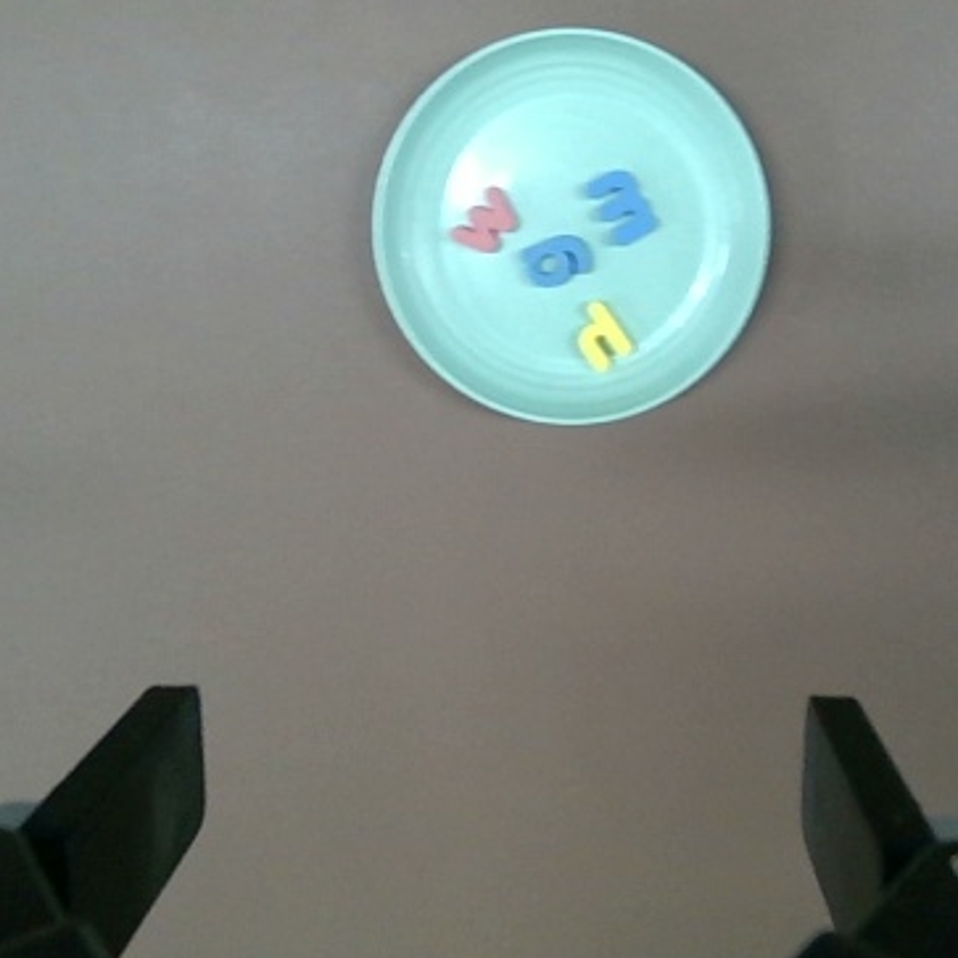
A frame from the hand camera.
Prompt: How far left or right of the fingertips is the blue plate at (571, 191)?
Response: Best guess: 1.0 cm to the right.

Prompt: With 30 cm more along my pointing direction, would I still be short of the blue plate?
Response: yes

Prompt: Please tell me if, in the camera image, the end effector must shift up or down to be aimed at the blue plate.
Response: Move up in the image.

